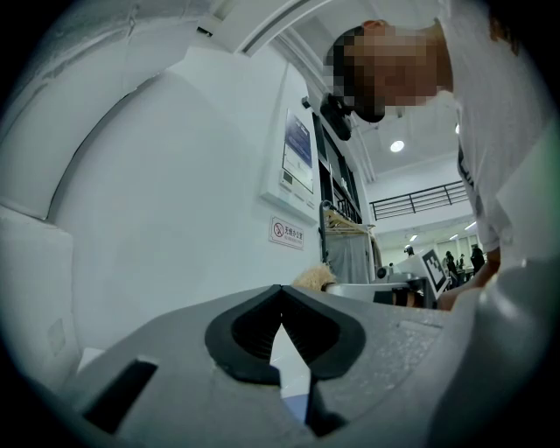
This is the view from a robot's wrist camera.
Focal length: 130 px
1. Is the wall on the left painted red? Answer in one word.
No
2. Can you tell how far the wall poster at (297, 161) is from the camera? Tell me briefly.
The depth of the wall poster at (297, 161) is 0.76 m.
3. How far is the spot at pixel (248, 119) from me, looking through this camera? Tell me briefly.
The spot at pixel (248, 119) has a depth from the camera of 0.56 m.
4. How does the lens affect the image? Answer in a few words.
Fisheye distortion with dark corners
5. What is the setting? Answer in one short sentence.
It is an indoor room with white walls and ceiling lights.
